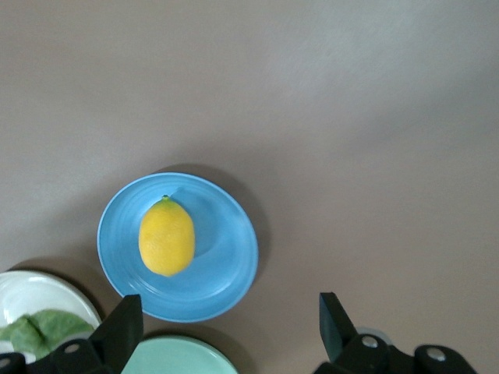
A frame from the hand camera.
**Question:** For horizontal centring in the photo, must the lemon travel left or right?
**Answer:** right

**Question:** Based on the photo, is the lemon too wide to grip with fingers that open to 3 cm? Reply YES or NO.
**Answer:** YES

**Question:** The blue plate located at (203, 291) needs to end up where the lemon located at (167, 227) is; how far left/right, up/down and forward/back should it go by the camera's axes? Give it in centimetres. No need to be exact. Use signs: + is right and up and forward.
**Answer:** [-3, +9, -7]

